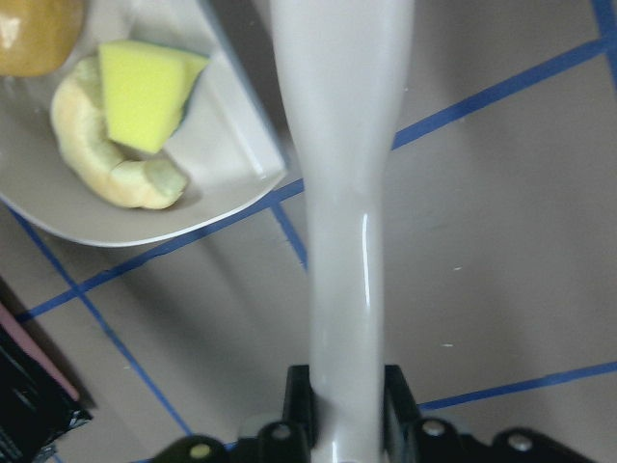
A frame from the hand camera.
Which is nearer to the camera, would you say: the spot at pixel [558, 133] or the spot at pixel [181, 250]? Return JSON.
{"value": "spot at pixel [558, 133]"}
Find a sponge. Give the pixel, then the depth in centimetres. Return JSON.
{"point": [146, 92], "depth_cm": 28}
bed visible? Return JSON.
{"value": false}
